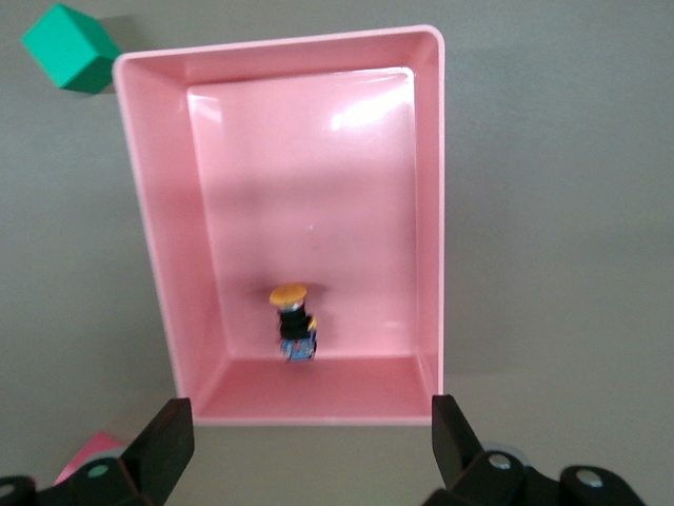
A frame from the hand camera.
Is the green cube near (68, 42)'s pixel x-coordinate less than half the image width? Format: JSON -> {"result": "yes"}
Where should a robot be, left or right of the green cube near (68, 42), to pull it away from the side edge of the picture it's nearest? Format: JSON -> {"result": "right"}
